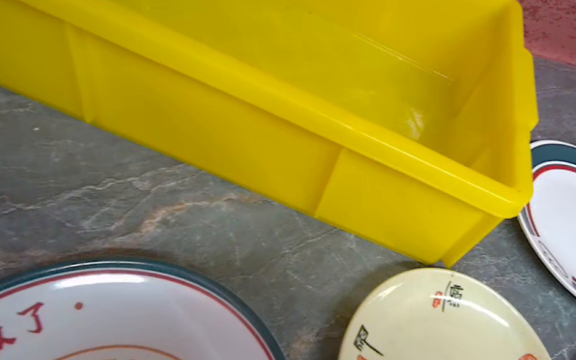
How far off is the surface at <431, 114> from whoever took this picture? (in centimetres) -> Around 38.1cm.
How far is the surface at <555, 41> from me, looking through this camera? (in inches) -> The depth is 20.9in.
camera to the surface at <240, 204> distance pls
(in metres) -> I'd estimate 0.293m.
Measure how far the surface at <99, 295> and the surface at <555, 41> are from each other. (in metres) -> Roughly 0.603m.
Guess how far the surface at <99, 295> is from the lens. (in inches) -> Its depth is about 9.1in.
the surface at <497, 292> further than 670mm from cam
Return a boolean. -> false
